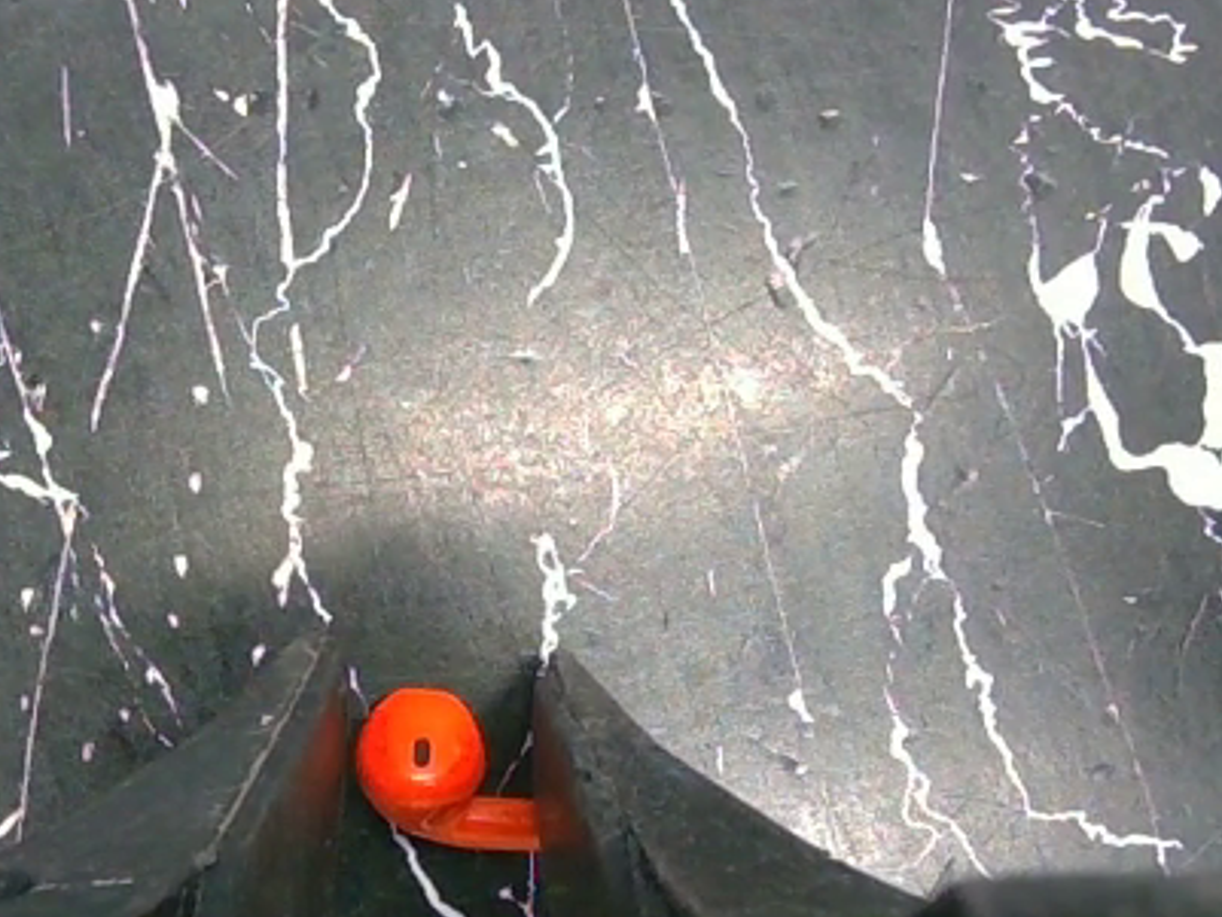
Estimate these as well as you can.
The distance from the camera to the small red earbud at (422, 747) is 14cm.
In the real world, the longest dimension of the small red earbud at (422, 747) is about 2cm.
